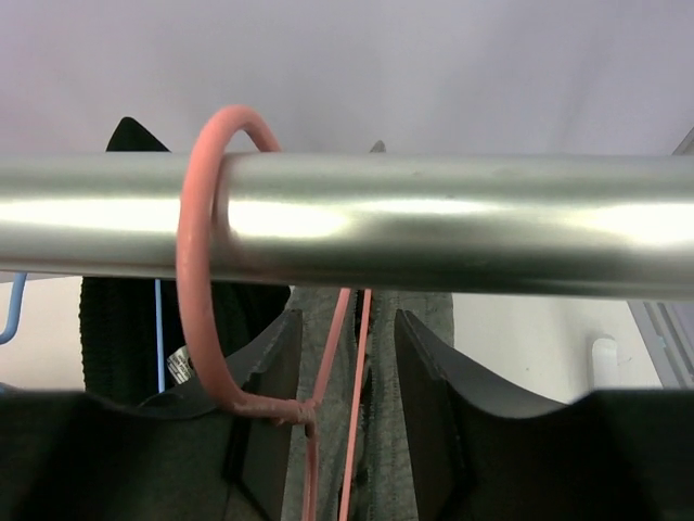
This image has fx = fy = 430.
<question>Distance from camera to the surface at [30, 28] minus distance to the point at [382, 326]: what is it? No need to be exact. Say it as you would aloud.</question>
<answer>Ten centimetres.</answer>
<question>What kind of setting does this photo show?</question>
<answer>It shows clothes hanging from a metal rail, with pale, plain surfaces behind them.</answer>
<question>What's the distance to the rail at [455, 223] from the camera position? No need to be exact. Say it as you would aloud.</question>
<answer>Seven centimetres.</answer>
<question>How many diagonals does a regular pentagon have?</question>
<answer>A regular pentagon has five diagonals.</answer>
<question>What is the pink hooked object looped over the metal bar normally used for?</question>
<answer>It is a hanger, normally used for hanging up clothes.</answer>
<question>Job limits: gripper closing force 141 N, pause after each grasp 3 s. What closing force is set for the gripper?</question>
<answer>141 N</answer>
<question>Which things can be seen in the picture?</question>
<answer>A shiny metal rail, a pink hanger, parts of blue hangers, dark and grey clothes, and the dark gripper fingers are in view.</answer>
<question>How far does the point at [119, 315] lie from the point of view of this shot? No need to be exact. Say it as you would aloud.</question>
<answer>Twenty-five centimetres.</answer>
